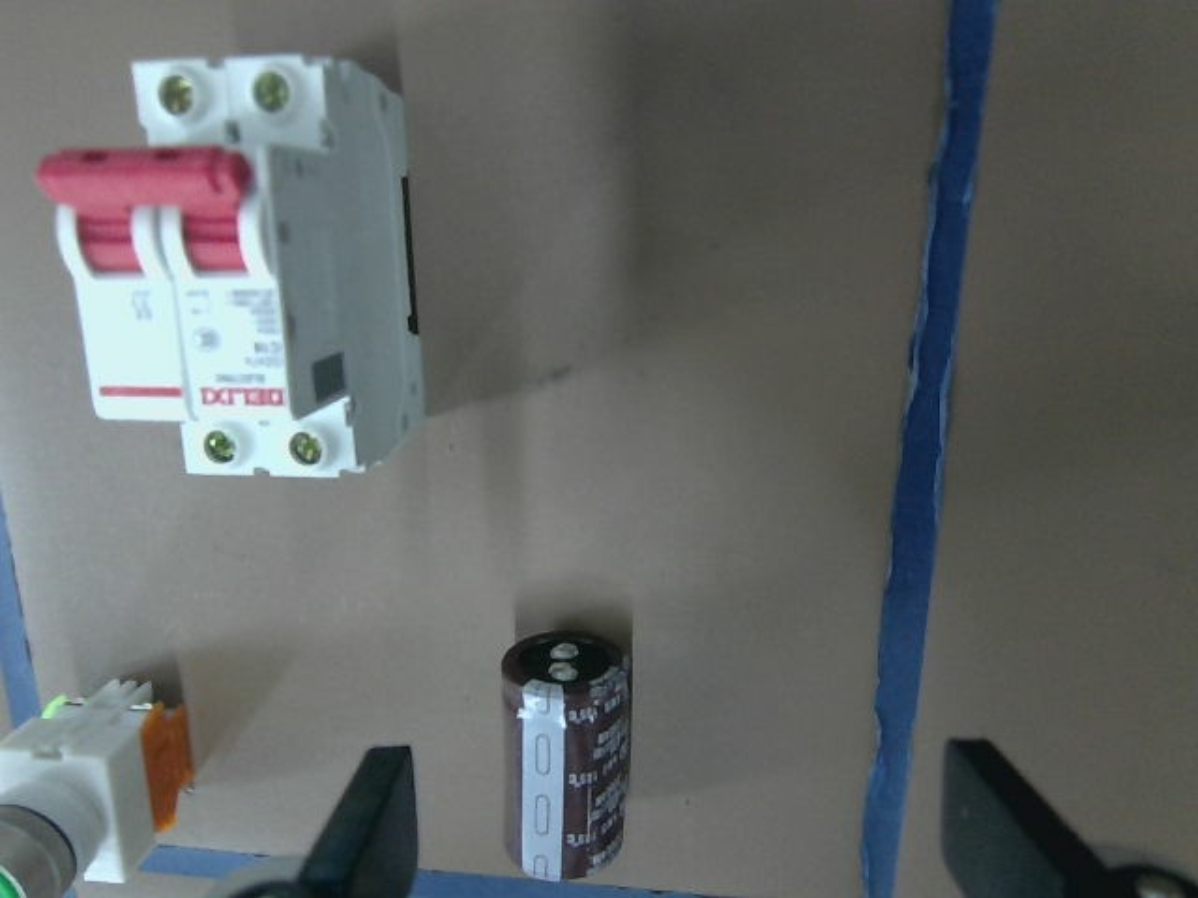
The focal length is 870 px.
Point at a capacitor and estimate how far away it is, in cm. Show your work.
Location: (568, 681)
Edge pixels: (510, 755), (628, 755)
Size in pixels = 628 - 510 = 118 px
True size: about 2.9 cm
Distance from the camera = focal length * true size / size in pixels = 870 * 2.9 / 118 = 21.4 cm
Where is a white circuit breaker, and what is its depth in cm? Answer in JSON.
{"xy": [234, 251], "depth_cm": 13.5}
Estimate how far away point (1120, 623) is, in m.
0.204
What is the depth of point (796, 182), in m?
0.186
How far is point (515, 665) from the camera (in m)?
0.204
